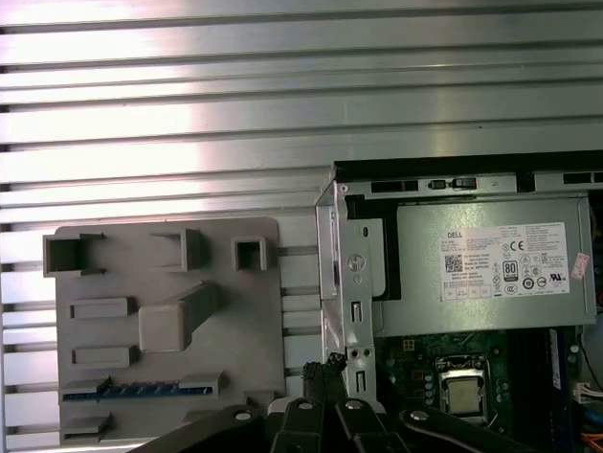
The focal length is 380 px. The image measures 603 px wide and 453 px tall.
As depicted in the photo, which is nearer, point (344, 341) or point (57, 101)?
point (344, 341)

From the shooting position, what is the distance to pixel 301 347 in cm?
37.4

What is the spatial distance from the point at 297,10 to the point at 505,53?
22.1 centimetres

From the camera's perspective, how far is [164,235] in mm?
342

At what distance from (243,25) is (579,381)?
475mm

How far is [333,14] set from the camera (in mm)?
390

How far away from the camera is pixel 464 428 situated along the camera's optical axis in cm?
10.0

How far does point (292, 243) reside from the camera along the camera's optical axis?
0.379 metres

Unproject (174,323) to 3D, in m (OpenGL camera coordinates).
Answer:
(-0.077, -0.059, -0.229)

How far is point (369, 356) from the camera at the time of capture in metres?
0.206

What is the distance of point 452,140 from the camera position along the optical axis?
38.8 cm

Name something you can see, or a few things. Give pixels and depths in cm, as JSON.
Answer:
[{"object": "ram", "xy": [138, 389], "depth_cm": 34.8}, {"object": "fixture", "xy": [253, 323], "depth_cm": 36.9}]

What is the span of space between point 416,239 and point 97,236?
11.66 inches

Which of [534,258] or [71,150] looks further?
[71,150]

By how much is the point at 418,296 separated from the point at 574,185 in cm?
11.0

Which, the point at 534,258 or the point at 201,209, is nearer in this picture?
the point at 534,258

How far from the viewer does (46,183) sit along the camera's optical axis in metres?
0.377

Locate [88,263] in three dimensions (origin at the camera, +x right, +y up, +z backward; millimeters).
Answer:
(-208, -37, -366)
